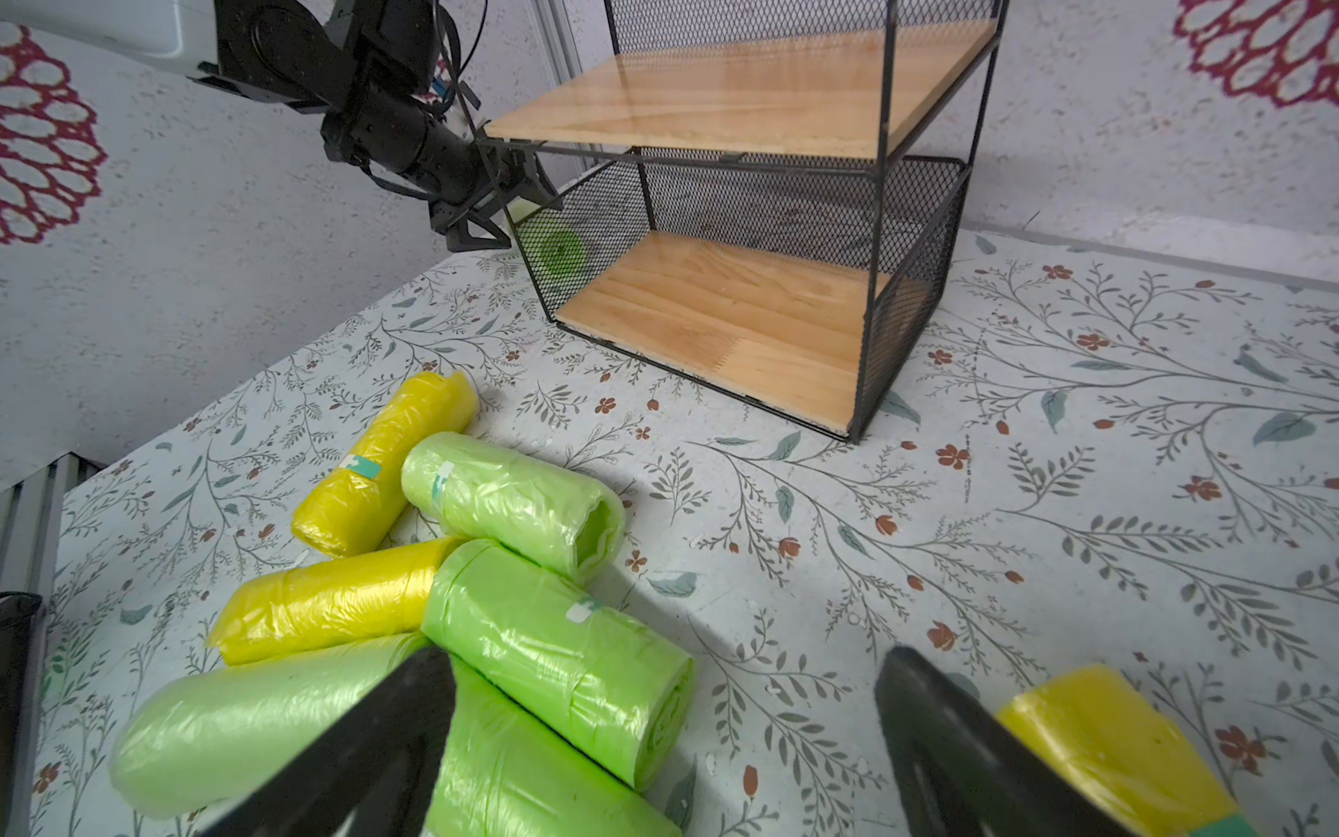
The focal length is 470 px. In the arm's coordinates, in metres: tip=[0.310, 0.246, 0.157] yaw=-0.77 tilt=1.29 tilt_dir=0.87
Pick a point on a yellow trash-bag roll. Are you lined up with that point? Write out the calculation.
Yellow trash-bag roll: at (356, 503)
Going straight down, the gripper lands at: (745, 811)
Offset right in the image ≈ -0.226 m
Offset up in the image ≈ 0.143 m
Image right, in the arm's axes = (cos(yaw), sin(yaw)) = (cos(-0.77), sin(-0.77)) = (0.718, -0.696)
Image up, in the arm's axes = (-sin(yaw), cos(yaw)) = (0.696, 0.718)
Move = offset right × image right + offset up × image up = -0.226 × (0.718, -0.696) + 0.143 × (0.696, 0.718) = (-0.063, 0.260) m
Target = tip + move = (0.310, 0.246) + (-0.063, 0.260) = (0.247, 0.506) m
Distance to move = √((-0.063)² + 0.260²) = 0.268 m
Lined up (within 0.02 m)? 0.268 ≥ 0.02, so no
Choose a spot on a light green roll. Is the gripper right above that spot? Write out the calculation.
Light green roll: at (225, 725)
Going straight down, the gripper lands at: (745, 811)
Offset right in the image ≈ -0.230 m
Offset up in the image ≈ 0.028 m
Image right, in the arm's axes = (cos(yaw), sin(yaw)) = (cos(-0.77), sin(-0.77)) = (0.718, -0.696)
Image up, in the arm's axes = (-sin(yaw), cos(yaw)) = (0.696, 0.718)
Move = offset right × image right + offset up × image up = -0.230 × (0.718, -0.696) + 0.028 × (0.696, 0.718) = (-0.146, 0.180) m
Target = tip + move = (0.310, 0.246) + (-0.146, 0.180) = (0.164, 0.426) m
Distance to move = √((-0.146)² + 0.180²) = 0.232 m
Lined up (within 0.02 m)? 0.232 ≥ 0.02, so no
